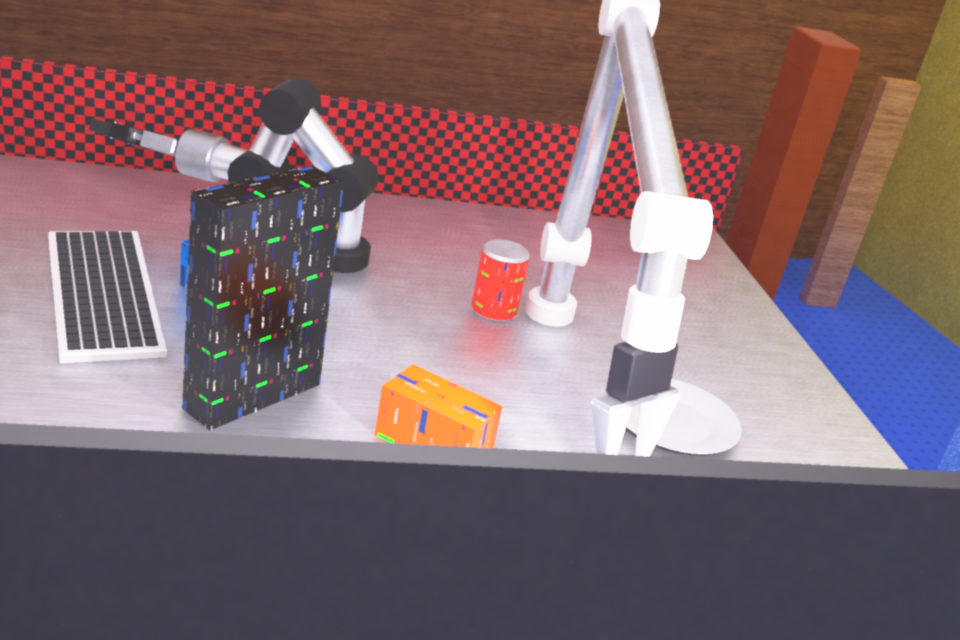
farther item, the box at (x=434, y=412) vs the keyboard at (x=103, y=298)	The keyboard
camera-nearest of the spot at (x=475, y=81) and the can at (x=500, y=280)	The can at (x=500, y=280)
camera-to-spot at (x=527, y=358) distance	1.51 meters
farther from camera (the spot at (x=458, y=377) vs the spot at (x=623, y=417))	The spot at (x=458, y=377)
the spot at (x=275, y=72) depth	3.42 meters
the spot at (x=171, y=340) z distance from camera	1.39 meters
